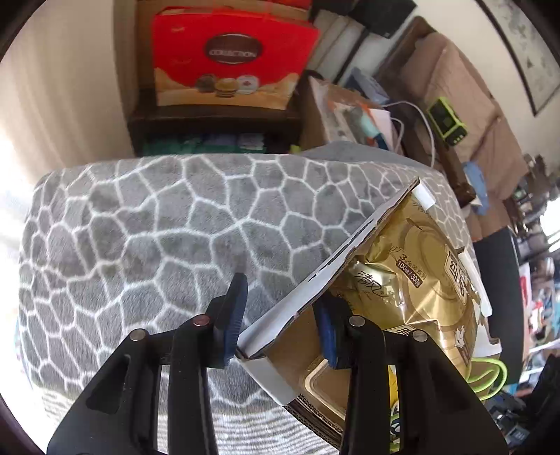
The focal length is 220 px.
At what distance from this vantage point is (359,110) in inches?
21.24

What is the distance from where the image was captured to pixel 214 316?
3.13 inches

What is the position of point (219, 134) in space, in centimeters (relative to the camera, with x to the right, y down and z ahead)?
(-15.6, -24.5, 52.3)

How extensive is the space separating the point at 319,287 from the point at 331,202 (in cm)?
10.9

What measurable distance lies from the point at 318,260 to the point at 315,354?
6.9 cm

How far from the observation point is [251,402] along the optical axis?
0.347ft

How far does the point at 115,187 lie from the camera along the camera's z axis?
0.430 ft

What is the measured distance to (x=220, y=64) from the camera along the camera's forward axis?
13.24 inches

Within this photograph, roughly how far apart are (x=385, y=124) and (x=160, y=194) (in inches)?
28.63

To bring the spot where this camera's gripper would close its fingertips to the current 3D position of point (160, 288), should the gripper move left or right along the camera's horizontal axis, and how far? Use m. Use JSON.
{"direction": "left", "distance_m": 0.075}

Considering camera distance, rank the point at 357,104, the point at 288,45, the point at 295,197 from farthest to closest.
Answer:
the point at 357,104
the point at 288,45
the point at 295,197

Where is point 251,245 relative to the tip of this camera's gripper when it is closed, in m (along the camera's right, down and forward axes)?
(-0.018, -0.021, 0.018)

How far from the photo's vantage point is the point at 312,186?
18.4 centimetres

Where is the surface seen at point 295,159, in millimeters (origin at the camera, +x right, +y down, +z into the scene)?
(16, -61, 190)

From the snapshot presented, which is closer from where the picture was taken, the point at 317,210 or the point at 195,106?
the point at 317,210

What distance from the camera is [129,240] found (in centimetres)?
12.3

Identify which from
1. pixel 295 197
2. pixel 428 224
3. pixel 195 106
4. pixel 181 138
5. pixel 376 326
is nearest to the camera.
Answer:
pixel 376 326

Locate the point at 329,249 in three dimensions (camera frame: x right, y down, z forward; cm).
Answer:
(4.0, 1.8, 16.6)

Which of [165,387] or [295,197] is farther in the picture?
[295,197]

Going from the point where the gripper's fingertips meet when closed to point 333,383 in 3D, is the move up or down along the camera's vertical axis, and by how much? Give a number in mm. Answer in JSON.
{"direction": "down", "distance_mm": 76}

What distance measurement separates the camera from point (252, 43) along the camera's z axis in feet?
1.002

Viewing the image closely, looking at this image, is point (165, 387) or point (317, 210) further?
point (317, 210)

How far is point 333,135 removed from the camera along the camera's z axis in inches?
18.17

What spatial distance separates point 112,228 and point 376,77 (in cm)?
107.9

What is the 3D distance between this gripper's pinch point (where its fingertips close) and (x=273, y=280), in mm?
14

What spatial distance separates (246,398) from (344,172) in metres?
0.210

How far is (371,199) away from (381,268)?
120 millimetres
